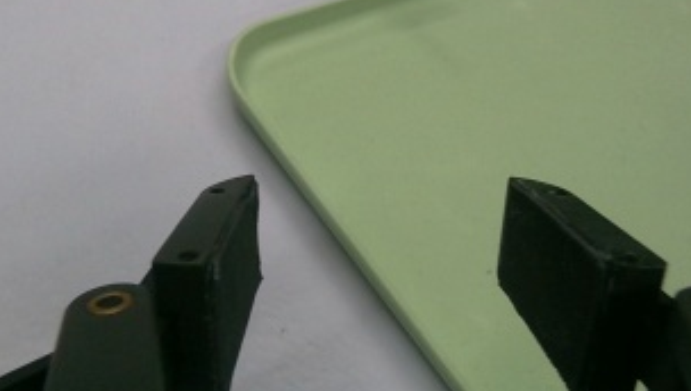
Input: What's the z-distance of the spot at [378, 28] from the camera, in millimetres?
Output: 250
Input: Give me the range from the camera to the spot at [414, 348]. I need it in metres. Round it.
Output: 0.17
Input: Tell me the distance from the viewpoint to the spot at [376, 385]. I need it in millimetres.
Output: 160
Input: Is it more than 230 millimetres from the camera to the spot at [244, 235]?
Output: No
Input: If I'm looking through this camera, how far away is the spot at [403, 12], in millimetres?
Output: 261
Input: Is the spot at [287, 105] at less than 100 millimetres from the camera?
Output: No
